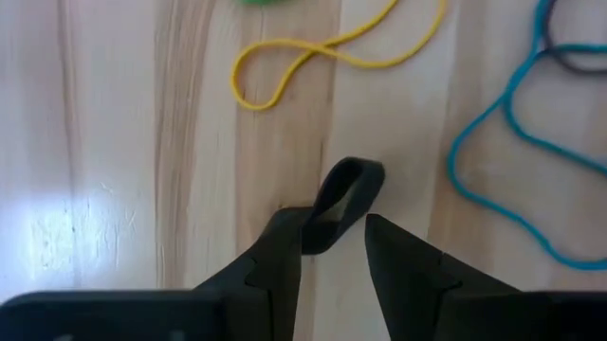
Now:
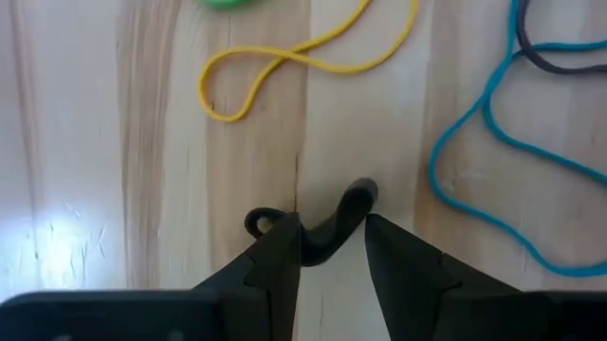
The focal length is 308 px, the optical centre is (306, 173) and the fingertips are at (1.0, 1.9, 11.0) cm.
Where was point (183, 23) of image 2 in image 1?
[218, 16]
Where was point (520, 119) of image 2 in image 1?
[540, 117]
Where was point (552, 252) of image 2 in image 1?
[564, 245]
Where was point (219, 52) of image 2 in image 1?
[252, 44]
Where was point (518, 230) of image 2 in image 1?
[531, 223]
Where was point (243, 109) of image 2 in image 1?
[272, 99]
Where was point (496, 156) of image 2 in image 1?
[514, 152]
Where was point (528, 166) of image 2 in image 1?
[546, 162]
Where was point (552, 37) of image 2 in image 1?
[576, 38]
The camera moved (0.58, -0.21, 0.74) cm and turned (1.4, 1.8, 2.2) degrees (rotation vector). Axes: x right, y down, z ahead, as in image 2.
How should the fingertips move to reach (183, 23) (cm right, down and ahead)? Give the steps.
Same point in image 1: (218, 16)
Lens distortion: small
Corrected for the turn = (218, 16) rotated by (-1.4, -1.8, -2.2) degrees = (203, 28)
Parallax in x = 203 - 183 = 20 px
Pixels from centre = 203 - 306 = -103 px
Depth = (focal length * move right - pixels from centre * move ahead) / parallax = (308 * 0.58 - (-103) * 0.74) / 20 = (178.64 - (-76.22)) / 20 = 254.86 / 20 = 12.7 cm
Right of the camera = (x - centre x) * depth / focal length = (183 - 306) * 12.7 / 308 = -5.1 cm
Down from the camera = (y - centre y) * depth / focal length = (23 - 173) * 12.7 / 308 = -6.2 cm
From the fingertips = (right, down, depth) - fingertips = (-5.1, -6.2, 12.7) - (1.0, 1.9, 11.0) = (-6.1, -8.1, 1.7) cm
If I closed now, would that point be between the fingertips? no
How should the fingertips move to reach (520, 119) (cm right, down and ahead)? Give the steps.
Same point in image 1: (540, 117)
Lens distortion: small
Corrected for the turn = (540, 117) rotated by (-1.4, -1.8, -2.2) degrees = (522, 117)
Parallax in x = 522 - 520 = 2 px, too small to triangulate
Depth by eye ~ 10.5 cm
Right of the camera = (x - centre x) * depth / focal length = (520 - 306) * 10.5 / 308 = 7.3 cm
Down from the camera = (y - centre y) * depth / focal length = (119 - 173) * 10.5 / 308 = -1.8 cm
From the fingertips = (right, down, depth) - fingertips = (7.3, -1.8, 10.5) - (1.0, 1.9, 11.0) = (6.3, -3.7, -0.5) cm
If I closed now, would that point be between the fingertips? no
